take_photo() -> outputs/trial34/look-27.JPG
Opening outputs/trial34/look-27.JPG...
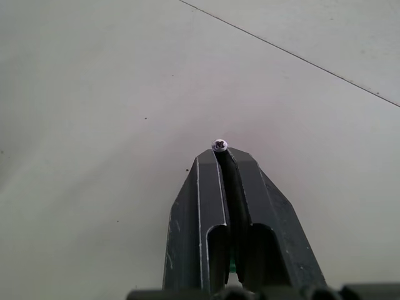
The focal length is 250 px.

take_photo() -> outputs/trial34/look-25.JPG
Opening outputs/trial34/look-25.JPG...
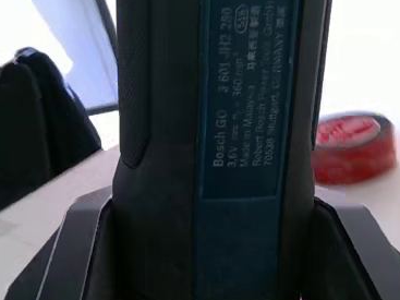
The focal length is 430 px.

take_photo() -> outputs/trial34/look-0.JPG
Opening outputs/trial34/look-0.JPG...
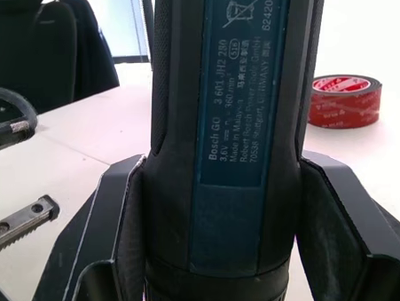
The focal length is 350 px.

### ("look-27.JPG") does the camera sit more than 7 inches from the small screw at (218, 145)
No

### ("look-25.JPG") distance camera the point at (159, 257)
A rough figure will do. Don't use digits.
Three inches

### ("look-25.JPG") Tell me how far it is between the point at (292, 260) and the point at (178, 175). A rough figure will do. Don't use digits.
One inch

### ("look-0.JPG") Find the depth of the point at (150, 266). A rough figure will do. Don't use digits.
Three inches

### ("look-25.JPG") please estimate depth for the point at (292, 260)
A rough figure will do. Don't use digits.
Three inches

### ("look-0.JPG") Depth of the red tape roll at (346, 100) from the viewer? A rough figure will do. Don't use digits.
Eighteen inches

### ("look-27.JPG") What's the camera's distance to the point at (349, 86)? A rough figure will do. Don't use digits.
Five inches

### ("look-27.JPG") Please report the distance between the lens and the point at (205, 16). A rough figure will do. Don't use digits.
Seven inches

